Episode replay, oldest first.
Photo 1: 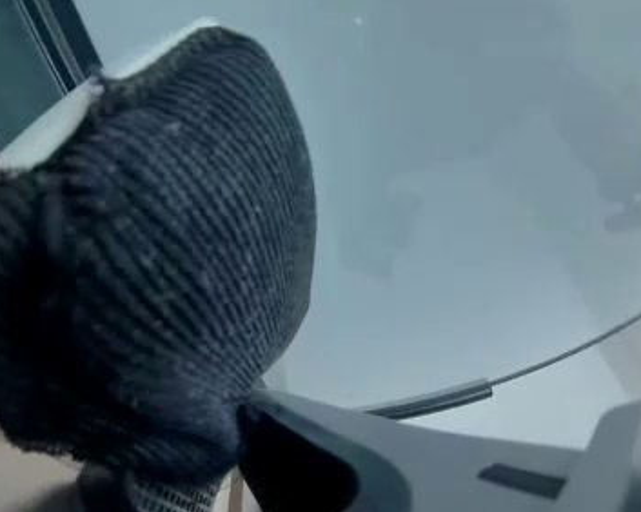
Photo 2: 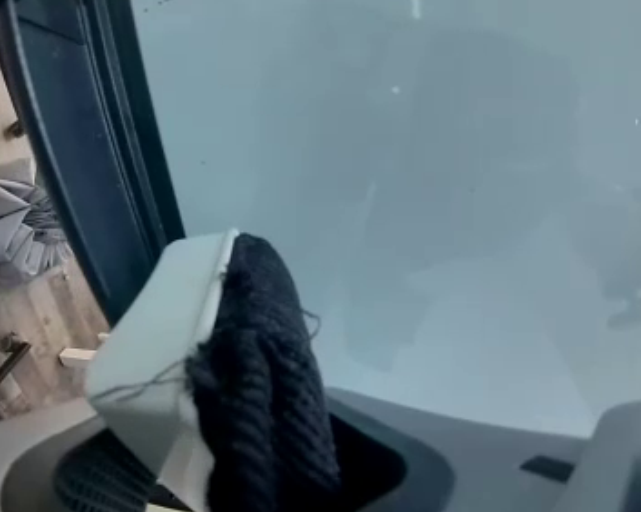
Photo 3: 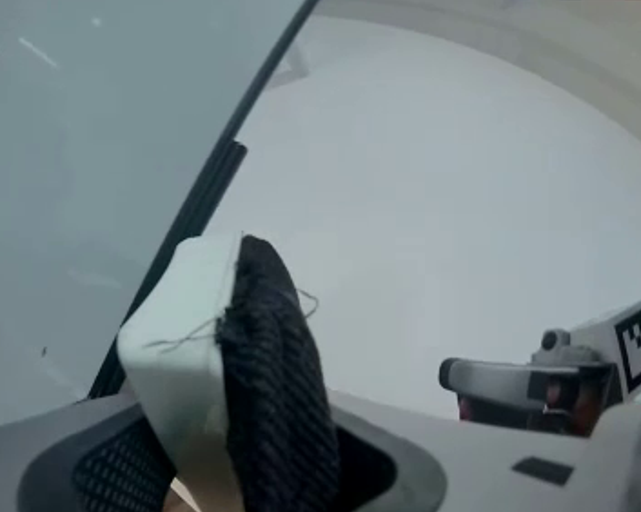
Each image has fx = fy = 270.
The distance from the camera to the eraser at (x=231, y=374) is 6.3 cm.
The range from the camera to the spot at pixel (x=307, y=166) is 124.0 cm.
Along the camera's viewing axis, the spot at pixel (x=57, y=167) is 8.9 cm out.
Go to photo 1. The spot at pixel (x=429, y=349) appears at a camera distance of 24.1 cm.
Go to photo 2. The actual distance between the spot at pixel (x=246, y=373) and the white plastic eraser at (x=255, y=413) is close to 1.1 cm.
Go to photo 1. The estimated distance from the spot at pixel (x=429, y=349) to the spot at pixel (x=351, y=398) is 12.6 cm.
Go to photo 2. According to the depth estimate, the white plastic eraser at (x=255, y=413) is 6.3 cm from the camera.
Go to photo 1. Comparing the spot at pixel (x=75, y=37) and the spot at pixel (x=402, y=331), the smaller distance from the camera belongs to the spot at pixel (x=75, y=37).
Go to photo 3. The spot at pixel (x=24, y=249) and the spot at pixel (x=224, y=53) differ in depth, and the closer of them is the spot at pixel (x=24, y=249).
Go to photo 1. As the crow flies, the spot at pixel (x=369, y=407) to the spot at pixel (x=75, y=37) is 43.0 cm.
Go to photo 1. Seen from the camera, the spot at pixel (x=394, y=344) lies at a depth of 21.9 cm.
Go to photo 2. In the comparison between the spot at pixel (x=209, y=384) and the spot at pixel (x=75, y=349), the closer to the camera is the spot at pixel (x=209, y=384).
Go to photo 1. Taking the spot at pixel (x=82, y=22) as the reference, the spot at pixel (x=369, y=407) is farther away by 31.3 cm.
